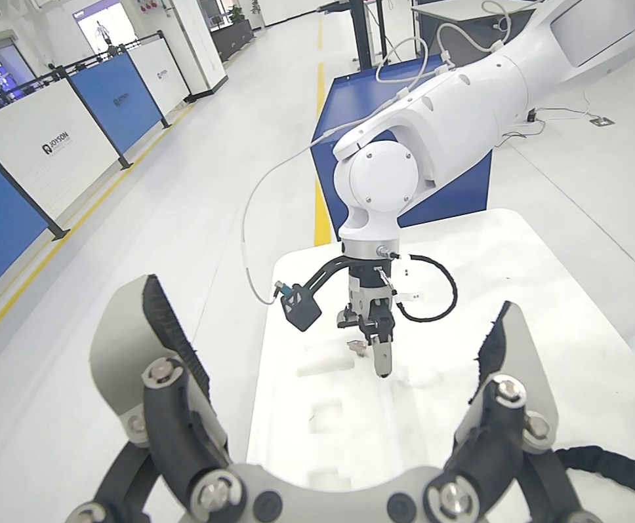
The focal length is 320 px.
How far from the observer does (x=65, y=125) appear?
3284 millimetres

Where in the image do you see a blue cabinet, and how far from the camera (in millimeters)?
(355, 102), 982 millimeters

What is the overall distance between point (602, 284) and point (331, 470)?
4.597 ft

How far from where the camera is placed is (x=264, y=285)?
5.588 ft

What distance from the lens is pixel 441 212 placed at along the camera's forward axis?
0.800 meters

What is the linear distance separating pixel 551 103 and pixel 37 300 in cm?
421.5

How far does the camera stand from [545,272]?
55.9 cm

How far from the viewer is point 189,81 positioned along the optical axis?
5.579m

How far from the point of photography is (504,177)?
6.218 ft

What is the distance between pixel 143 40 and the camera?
4.921 meters

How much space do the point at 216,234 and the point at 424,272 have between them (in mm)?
1856

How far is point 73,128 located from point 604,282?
14.934 ft

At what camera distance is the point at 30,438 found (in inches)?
53.06

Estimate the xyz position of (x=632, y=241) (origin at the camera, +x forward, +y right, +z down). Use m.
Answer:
(1.277, 1.413, -0.099)

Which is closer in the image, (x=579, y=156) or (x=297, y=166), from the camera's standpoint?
(x=579, y=156)

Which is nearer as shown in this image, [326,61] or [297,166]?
[297,166]

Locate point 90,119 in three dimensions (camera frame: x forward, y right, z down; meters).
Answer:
(3.592, -2.502, -1.565)

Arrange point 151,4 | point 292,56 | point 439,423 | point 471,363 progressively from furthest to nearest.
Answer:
point 292,56, point 151,4, point 471,363, point 439,423
